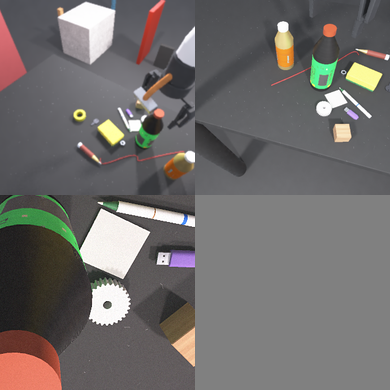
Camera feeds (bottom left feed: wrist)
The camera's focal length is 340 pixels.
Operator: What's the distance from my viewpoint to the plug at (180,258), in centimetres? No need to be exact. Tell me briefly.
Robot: The range from the camera to the plug at (180,258) is 32 cm.
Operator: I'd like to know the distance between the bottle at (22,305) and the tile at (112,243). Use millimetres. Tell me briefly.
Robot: The real-world distance between the bottle at (22,305) and the tile at (112,243) is approximately 196 mm.
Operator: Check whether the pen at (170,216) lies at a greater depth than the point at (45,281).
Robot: yes
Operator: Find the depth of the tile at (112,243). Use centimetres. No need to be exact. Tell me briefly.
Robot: In this image, the depth of the tile at (112,243) is roughly 31 cm.
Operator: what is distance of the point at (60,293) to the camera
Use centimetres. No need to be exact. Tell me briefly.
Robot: Measured from the camera, the point at (60,293) is 14 cm away.
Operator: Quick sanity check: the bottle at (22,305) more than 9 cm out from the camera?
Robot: yes
